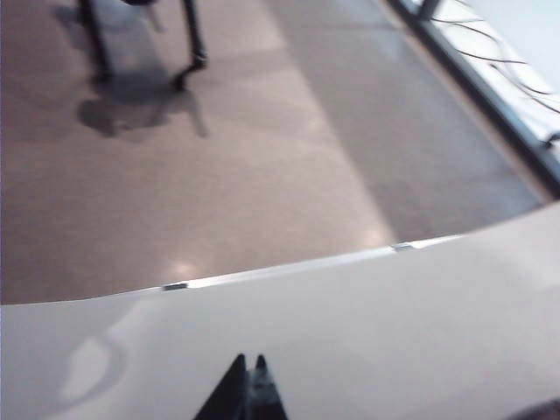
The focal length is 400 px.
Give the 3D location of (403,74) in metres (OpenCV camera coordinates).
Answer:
(0.501, -0.586, 1.716)

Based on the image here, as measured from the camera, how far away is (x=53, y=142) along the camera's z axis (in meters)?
1.166

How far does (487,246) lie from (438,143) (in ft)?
4.088

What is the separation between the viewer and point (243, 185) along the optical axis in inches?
47.80

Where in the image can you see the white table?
(393, 332)

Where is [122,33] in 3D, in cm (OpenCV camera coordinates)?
(-62.1, -66.9, 150.6)

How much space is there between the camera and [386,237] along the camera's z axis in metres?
1.206

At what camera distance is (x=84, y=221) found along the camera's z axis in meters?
1.046

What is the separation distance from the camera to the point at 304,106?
1.477 m

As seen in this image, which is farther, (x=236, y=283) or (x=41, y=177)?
(x=41, y=177)

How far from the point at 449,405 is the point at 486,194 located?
1.279 meters

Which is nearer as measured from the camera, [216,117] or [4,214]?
[4,214]

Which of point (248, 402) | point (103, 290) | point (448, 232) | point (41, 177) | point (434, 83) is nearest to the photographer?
point (248, 402)

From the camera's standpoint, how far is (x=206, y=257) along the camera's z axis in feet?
3.463

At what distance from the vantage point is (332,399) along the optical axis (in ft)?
0.852

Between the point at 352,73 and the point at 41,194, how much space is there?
3.992ft

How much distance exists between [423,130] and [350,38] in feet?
1.958

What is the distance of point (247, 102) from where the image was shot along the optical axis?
1425mm
